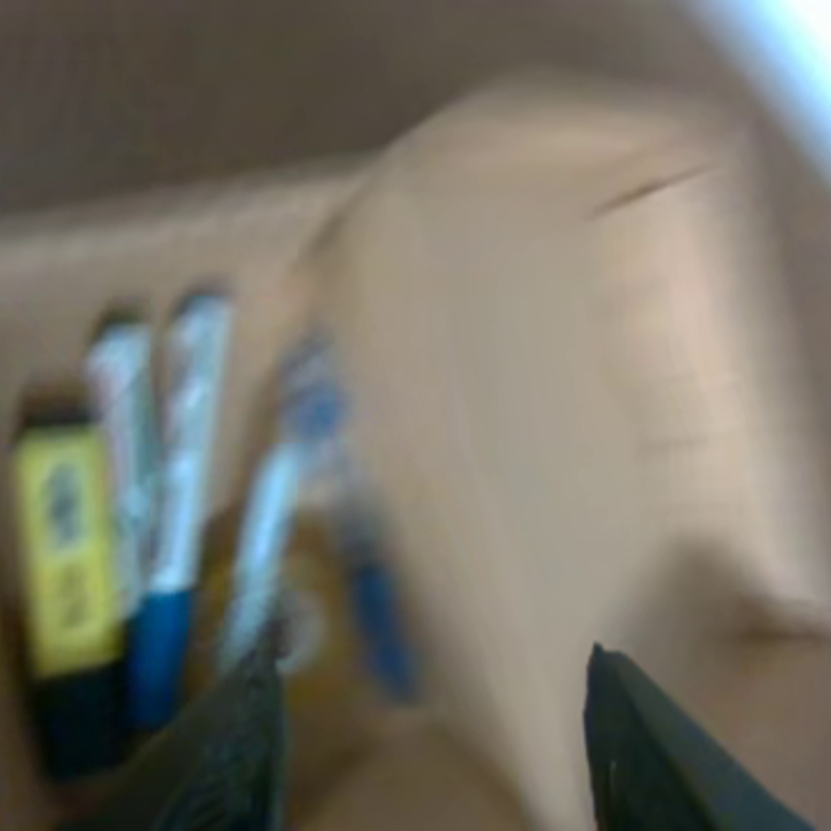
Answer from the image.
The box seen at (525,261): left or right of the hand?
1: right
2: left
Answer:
1
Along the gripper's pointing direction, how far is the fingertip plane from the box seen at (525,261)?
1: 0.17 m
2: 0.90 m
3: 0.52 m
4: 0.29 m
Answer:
1
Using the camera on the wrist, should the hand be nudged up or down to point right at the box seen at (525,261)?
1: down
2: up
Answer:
2
